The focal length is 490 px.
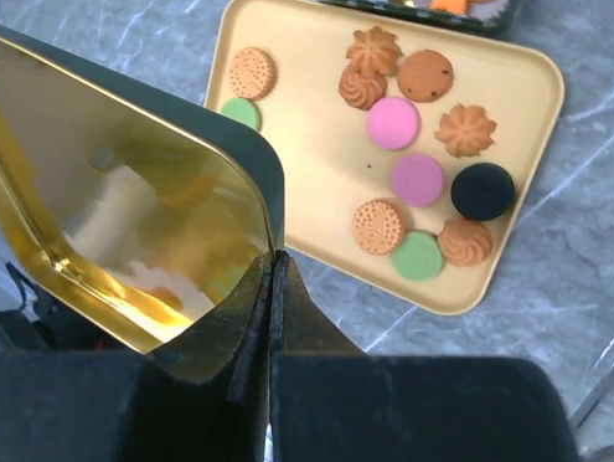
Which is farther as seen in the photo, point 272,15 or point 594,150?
point 272,15

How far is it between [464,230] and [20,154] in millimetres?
316

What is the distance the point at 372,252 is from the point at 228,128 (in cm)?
30.1

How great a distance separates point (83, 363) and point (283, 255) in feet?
0.35

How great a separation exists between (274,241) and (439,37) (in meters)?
0.30

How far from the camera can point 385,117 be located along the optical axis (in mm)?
410

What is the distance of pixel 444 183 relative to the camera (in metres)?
0.40

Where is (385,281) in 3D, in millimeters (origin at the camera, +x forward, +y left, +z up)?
(441, -69, -44)

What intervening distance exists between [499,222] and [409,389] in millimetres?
384

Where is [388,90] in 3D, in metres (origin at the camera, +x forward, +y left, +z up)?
(0.408, -0.069, 0.119)

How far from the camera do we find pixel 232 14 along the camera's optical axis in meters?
0.46

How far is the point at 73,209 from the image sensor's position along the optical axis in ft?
0.77

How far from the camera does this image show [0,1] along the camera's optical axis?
612 mm

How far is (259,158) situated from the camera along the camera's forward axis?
0.14 meters

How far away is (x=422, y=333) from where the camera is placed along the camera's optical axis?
443 millimetres

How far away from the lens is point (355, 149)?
433 millimetres

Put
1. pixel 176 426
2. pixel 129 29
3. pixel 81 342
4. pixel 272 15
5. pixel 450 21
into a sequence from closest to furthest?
pixel 176 426 < pixel 450 21 < pixel 272 15 < pixel 129 29 < pixel 81 342

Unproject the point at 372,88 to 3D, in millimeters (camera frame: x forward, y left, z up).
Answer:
(404, -55, 119)

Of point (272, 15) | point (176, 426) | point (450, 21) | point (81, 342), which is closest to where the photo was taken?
point (176, 426)

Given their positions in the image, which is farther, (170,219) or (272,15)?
(272,15)

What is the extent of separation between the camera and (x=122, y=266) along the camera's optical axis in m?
0.26

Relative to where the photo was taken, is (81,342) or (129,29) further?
(81,342)

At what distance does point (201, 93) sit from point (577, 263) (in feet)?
1.24
